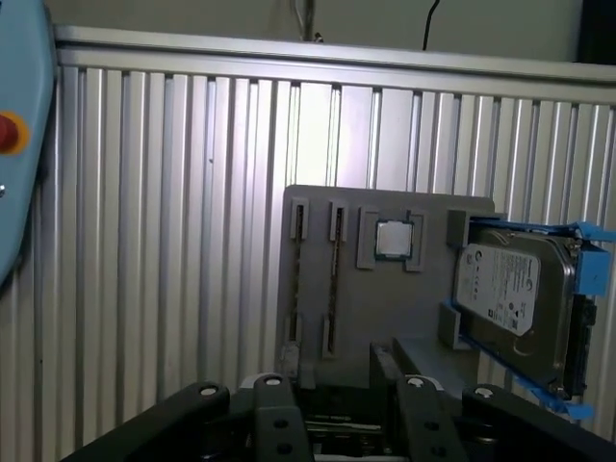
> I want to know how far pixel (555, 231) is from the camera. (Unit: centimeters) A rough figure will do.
24 cm
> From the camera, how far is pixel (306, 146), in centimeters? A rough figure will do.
36 cm
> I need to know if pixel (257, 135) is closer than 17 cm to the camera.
no
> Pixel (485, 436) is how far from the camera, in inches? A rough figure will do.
4 in
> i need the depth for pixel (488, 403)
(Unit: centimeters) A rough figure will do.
10 cm
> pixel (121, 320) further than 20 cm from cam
yes
